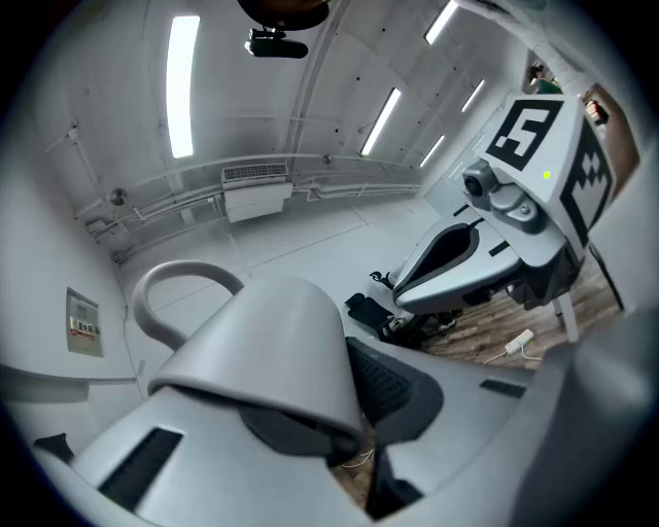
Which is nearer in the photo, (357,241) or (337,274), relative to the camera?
(337,274)

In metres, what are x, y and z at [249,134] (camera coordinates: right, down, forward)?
(-1.115, -1.762, 1.604)

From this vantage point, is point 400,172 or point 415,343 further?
point 400,172

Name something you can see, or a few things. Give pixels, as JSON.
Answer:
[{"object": "loop handle", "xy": [188, 271]}]

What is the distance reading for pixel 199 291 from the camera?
1.49 metres

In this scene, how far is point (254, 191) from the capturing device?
1.77 meters

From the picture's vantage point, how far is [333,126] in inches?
87.98

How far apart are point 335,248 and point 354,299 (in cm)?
93.5

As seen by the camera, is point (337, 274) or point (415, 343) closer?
point (415, 343)

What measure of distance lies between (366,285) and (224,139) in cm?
293.9

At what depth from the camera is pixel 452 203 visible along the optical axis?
14.163 feet

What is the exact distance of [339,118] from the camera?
7.081 feet

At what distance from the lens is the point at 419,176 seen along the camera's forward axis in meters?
4.79

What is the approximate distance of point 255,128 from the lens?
1579 millimetres

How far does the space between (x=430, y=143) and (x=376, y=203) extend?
2.91 m

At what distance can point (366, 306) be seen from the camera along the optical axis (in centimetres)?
206.3

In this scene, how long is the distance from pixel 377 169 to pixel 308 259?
3564 mm

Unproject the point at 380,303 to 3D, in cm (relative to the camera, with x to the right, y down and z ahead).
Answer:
(77.4, 63.1, 237.2)
